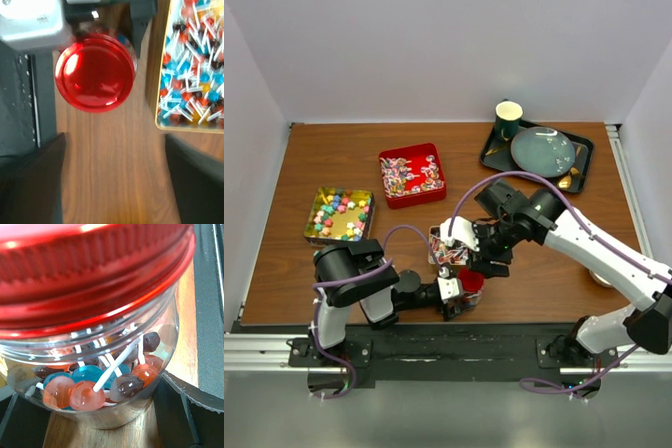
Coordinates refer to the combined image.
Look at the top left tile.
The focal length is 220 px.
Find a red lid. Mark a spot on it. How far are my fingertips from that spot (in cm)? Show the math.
Where the fingertips would meet: pixel (114, 136), depth ~ 14.9 cm
Red lid: pixel (95, 73), depth ~ 17.4 cm
Forward = object depth - fingertip depth = 17.4 - 14.9 = 2.5 cm
Right of the fingertips ~ -1.5 cm
Down from the fingertips ~ -4.7 cm
Straight-line distance = sqrt(forward**2 + right**2 + down**2) = sqrt(2.5**2 + (-1.5)**2 + (-4.7)**2) = 5.5 cm
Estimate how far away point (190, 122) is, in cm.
30.9
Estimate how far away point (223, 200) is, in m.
0.06
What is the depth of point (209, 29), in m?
0.27
